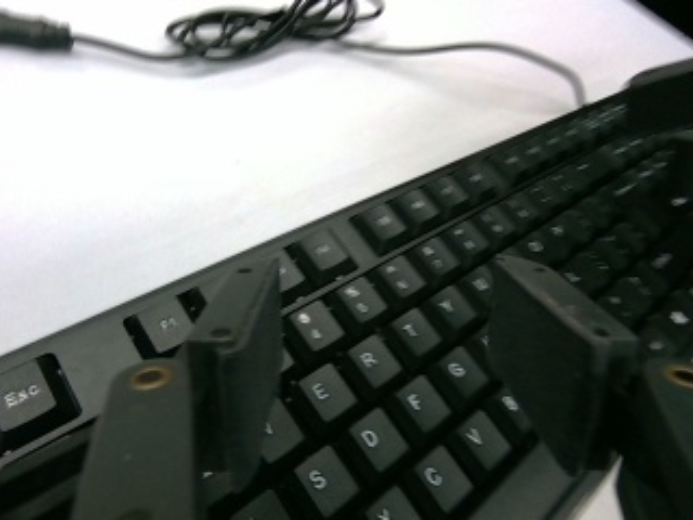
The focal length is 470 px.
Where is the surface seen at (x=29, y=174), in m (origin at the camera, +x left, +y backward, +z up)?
(0.119, -0.176, 0.032)

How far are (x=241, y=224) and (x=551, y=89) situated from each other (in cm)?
24.8

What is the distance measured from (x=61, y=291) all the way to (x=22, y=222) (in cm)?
3.2

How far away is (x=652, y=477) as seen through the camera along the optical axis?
0.059 meters

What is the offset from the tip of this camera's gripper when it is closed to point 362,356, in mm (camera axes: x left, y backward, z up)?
(5, -32, -22)

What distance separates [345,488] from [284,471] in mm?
17

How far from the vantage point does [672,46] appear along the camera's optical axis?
0.432 m

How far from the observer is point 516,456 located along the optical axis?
14.8cm

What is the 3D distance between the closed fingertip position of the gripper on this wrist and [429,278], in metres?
0.062

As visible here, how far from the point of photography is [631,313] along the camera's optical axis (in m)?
0.190

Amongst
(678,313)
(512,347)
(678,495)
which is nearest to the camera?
(678,495)

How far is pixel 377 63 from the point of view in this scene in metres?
0.283

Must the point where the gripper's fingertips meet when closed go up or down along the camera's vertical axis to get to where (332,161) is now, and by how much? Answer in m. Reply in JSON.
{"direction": "up", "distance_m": 0.054}

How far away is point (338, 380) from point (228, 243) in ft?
0.243

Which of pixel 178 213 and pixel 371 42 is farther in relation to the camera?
pixel 371 42

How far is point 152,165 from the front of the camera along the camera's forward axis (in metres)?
0.194

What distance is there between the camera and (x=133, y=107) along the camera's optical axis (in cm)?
20.9

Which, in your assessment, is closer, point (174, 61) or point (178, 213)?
point (178, 213)

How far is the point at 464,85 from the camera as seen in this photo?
29.6 centimetres

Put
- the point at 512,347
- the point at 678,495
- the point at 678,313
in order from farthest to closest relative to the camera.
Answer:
the point at 678,313 > the point at 512,347 > the point at 678,495

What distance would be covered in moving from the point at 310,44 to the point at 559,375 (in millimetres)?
252

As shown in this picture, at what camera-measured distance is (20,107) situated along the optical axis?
0.192 meters

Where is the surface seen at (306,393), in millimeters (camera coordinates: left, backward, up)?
(11, -134, -38)

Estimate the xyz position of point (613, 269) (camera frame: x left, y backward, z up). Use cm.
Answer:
(-11.6, -20.2, -0.4)

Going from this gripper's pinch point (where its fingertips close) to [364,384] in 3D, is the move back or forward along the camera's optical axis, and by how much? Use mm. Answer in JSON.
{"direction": "forward", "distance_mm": 29}

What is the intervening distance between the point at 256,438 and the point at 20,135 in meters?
0.171

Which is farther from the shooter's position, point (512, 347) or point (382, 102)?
point (382, 102)
